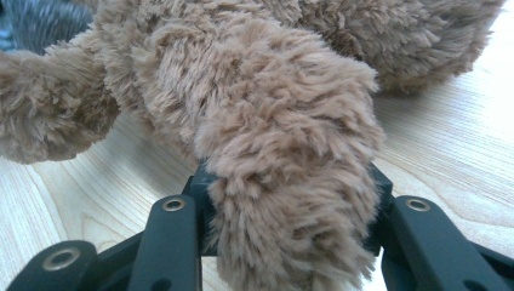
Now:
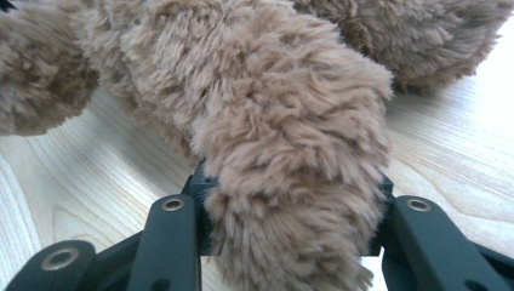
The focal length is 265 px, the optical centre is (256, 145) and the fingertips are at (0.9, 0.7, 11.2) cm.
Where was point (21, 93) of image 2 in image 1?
[51, 124]
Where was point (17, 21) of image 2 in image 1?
[49, 64]
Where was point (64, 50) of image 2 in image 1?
[87, 84]
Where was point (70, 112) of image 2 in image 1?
[95, 137]
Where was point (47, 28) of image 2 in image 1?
[73, 68]
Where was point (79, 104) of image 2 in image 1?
[102, 130]
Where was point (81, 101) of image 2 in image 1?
[104, 127]
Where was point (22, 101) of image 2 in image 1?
[52, 131]
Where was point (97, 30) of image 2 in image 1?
[115, 65]
